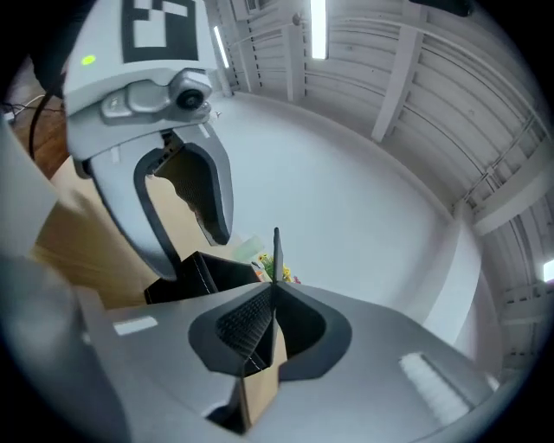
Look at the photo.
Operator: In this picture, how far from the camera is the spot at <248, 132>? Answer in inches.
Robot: 67.4
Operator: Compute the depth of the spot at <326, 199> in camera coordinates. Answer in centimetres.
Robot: 109.5
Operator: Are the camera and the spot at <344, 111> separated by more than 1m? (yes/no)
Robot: Yes.
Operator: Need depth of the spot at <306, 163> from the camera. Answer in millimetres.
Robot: 1286
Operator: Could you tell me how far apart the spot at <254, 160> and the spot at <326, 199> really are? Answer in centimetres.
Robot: 92.5
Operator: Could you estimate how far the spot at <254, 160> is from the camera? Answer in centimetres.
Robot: 142.7
